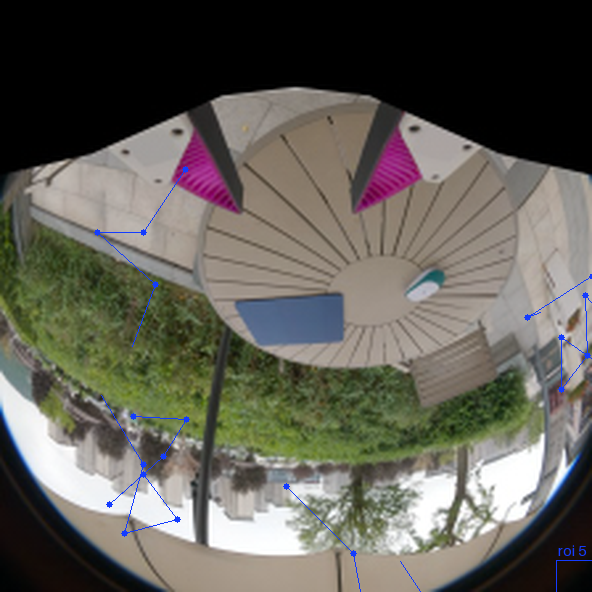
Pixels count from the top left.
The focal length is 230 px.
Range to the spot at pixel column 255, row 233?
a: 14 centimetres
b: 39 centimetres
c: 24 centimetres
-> b
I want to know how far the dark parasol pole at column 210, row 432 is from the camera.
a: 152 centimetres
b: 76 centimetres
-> b
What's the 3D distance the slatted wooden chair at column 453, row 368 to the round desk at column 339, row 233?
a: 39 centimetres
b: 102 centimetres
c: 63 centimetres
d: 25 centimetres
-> b
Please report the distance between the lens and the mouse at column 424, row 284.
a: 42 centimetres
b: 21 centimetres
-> a
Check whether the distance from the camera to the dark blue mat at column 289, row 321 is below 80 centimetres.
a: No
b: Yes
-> b
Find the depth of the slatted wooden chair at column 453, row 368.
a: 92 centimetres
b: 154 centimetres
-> a
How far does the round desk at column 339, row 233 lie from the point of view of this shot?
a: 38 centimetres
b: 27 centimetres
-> a
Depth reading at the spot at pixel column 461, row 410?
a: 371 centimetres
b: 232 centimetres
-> b
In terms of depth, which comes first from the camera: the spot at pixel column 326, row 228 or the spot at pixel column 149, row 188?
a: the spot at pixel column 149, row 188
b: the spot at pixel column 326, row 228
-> b
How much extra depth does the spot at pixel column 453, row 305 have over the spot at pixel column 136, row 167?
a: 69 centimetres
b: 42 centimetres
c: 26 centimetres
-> b
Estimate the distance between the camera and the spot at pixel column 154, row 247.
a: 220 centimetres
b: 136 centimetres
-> b
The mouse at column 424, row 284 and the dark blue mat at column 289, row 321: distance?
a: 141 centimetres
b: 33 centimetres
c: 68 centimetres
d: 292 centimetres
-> b
